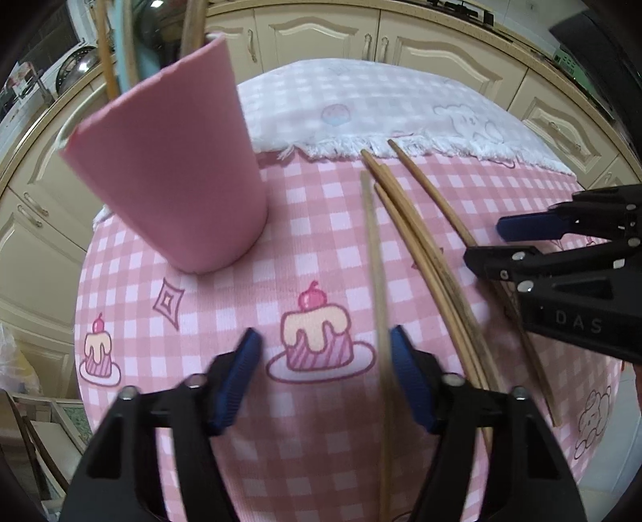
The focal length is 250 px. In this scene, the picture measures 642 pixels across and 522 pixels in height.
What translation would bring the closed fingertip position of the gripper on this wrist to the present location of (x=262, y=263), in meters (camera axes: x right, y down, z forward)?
(-0.034, -0.038, 0.006)

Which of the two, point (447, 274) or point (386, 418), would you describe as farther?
point (447, 274)

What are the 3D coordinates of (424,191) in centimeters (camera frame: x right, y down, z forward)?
(7.0, -5.4, 15.7)

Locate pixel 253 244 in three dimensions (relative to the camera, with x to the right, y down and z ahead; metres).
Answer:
(-0.041, -0.014, 0.140)

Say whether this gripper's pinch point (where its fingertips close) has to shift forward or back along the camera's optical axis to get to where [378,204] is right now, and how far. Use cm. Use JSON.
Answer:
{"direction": "forward", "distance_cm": 2.1}

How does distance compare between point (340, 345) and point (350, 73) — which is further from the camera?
point (350, 73)

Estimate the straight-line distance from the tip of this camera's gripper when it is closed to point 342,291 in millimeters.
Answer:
25

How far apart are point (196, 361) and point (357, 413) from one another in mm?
89

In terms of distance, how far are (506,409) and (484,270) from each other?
0.08 meters

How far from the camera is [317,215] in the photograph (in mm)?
149

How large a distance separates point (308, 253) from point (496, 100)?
2.374 ft

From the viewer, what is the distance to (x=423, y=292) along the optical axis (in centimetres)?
13.0

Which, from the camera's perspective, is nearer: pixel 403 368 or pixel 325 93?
pixel 403 368

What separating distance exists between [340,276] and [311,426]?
0.08 m

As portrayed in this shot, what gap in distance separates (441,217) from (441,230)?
0.035 ft

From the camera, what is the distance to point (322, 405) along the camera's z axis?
0.11 meters

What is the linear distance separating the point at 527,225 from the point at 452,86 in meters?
0.24

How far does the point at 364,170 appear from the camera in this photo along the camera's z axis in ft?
0.53

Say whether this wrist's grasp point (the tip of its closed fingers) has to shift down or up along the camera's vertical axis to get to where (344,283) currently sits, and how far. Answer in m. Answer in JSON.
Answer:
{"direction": "up", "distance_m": 0.027}

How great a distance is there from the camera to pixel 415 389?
0.265 ft

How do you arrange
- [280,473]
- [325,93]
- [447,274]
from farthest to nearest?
[325,93]
[447,274]
[280,473]

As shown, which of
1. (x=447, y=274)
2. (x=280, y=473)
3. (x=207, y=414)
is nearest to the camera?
(x=207, y=414)

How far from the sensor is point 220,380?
0.08 m

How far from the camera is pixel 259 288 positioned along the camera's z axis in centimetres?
13.1

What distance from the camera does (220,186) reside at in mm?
93

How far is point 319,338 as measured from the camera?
0.399 ft

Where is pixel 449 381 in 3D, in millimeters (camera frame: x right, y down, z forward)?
(44, 39, 72)
